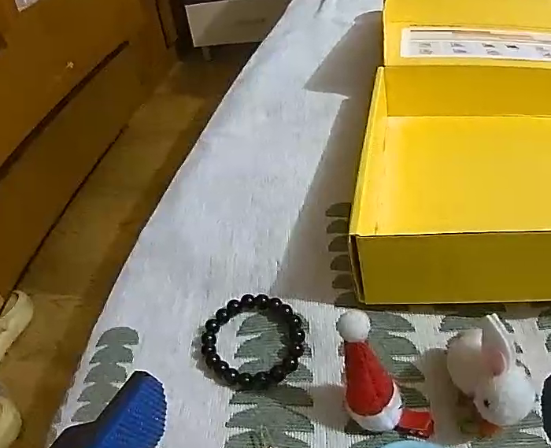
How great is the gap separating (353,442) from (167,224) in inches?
10.17

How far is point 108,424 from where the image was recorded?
0.088 m

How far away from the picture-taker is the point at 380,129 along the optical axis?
1.291 ft

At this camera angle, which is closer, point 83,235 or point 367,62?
point 367,62

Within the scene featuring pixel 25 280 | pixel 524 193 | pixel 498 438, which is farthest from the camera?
pixel 25 280

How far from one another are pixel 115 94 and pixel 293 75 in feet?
2.618

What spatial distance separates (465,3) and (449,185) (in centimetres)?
39.9

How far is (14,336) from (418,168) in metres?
0.910

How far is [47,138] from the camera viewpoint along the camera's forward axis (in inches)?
38.18

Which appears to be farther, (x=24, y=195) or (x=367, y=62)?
(x=24, y=195)

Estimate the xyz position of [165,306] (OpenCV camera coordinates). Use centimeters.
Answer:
(-8.0, 5.9, 34.2)

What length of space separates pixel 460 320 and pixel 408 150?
0.187 m

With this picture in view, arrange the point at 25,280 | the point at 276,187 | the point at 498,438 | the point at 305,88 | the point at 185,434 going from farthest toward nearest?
the point at 25,280 > the point at 305,88 > the point at 276,187 > the point at 185,434 > the point at 498,438

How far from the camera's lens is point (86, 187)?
4.213 feet

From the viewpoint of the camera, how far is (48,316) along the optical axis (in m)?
0.968

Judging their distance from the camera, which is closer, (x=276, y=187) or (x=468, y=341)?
(x=468, y=341)

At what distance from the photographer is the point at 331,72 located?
1.807 feet

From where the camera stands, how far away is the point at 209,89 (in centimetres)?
159.4

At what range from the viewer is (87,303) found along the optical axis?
0.979 meters

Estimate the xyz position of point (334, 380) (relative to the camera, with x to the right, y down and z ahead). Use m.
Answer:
(0.031, 0.088, 0.261)

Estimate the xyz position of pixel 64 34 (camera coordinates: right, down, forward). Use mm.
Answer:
(-467, -405, 927)

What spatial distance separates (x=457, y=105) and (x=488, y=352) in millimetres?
311

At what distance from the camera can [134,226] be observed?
1135 mm
